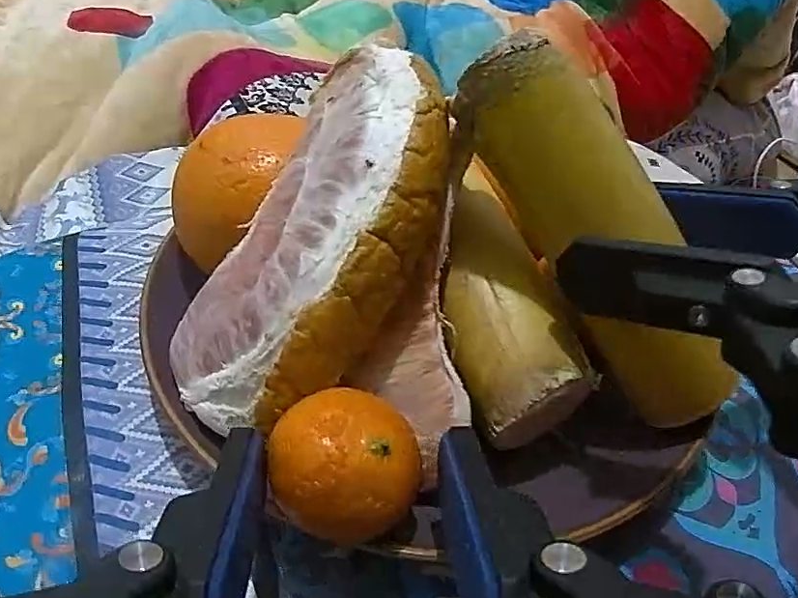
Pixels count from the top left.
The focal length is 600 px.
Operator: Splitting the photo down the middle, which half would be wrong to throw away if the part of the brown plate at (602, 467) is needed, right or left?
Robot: right
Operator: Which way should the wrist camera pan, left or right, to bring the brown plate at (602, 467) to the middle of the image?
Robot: right
